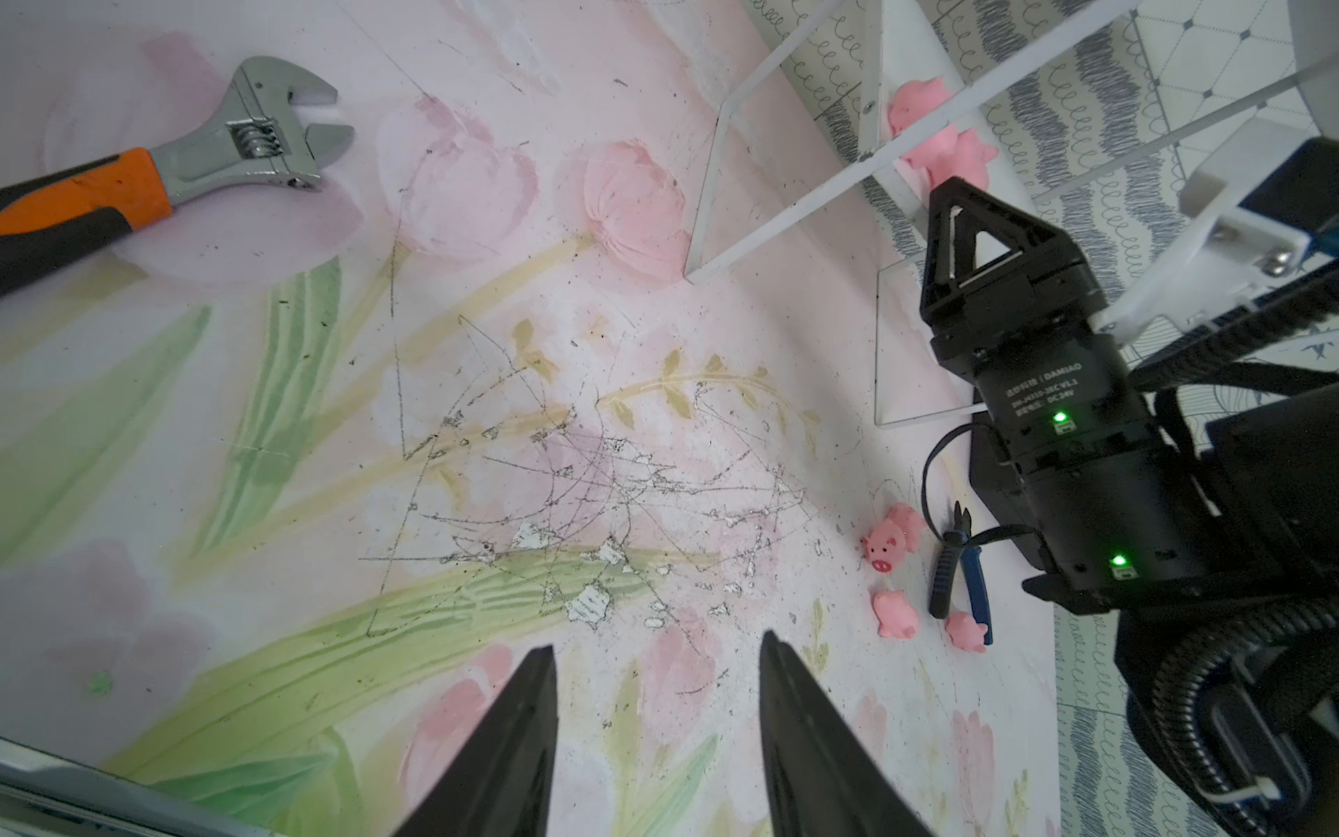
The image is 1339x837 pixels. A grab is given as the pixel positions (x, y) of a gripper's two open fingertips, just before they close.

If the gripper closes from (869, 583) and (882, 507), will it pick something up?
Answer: Yes

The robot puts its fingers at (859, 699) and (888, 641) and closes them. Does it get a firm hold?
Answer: No

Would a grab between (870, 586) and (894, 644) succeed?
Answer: Yes

